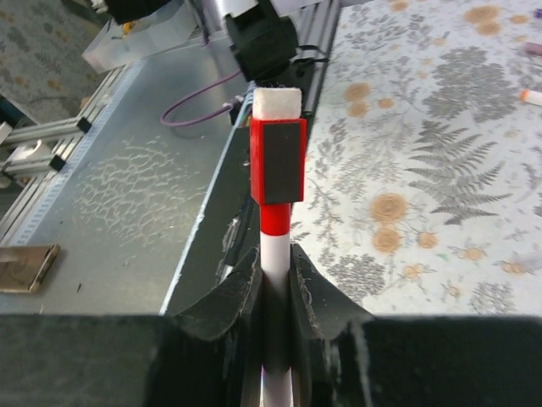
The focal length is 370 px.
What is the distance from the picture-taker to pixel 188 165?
22.79 inches

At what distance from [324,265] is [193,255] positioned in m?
0.17

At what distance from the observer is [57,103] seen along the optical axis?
2116 mm

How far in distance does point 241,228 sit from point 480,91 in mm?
343

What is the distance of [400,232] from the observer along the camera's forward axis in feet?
1.24

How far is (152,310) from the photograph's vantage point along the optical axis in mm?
436

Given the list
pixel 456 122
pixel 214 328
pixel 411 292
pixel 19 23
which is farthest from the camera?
pixel 19 23

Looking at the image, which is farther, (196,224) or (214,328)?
(196,224)

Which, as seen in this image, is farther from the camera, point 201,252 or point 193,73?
point 193,73

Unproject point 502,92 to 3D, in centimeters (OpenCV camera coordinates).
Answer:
(28.1, -13.4, 43.5)

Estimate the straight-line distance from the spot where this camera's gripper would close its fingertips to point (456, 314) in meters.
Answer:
0.24

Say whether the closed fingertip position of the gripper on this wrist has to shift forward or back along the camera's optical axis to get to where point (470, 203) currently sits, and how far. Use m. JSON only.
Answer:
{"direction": "forward", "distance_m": 0.219}

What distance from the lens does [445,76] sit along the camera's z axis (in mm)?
486

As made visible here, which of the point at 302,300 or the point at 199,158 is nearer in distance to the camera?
the point at 302,300

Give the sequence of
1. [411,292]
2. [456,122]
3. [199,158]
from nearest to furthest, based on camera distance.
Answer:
1. [411,292]
2. [456,122]
3. [199,158]

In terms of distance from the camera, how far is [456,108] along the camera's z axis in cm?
44.8

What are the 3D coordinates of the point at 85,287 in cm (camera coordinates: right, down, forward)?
(-25.4, 11.5, 50.4)

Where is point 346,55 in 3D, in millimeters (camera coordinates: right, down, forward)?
(124, -242, 598)

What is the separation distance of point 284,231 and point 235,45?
0.42m

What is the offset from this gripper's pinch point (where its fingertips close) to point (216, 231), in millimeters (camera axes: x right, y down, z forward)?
(-72, 15, 323)

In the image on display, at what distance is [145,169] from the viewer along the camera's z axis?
618 mm

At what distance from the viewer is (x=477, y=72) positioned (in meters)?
0.47

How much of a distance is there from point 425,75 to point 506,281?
1.015 feet

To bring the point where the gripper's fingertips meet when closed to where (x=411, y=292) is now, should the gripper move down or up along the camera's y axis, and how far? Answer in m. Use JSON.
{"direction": "down", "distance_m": 0.064}

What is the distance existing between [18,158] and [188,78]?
404 millimetres

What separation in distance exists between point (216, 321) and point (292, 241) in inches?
13.75

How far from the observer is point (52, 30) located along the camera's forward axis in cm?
213.2
